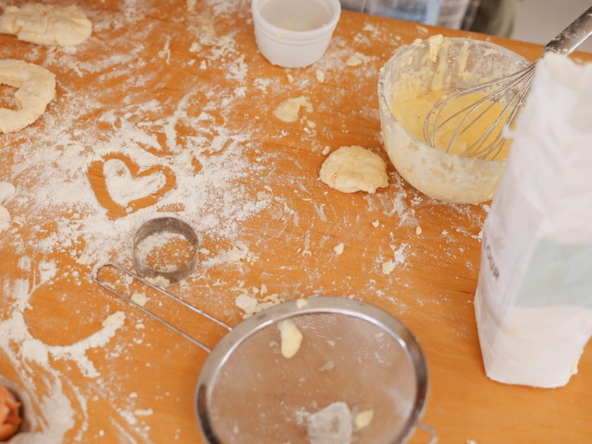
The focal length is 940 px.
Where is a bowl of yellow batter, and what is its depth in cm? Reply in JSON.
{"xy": [417, 101], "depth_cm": 91.4}
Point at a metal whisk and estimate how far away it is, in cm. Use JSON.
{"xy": [512, 86], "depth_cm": 83.6}
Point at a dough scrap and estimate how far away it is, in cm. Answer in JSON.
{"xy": [0, 74], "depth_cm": 97.4}
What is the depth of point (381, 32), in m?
1.041
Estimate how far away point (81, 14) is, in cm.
104.1
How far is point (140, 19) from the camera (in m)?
1.060
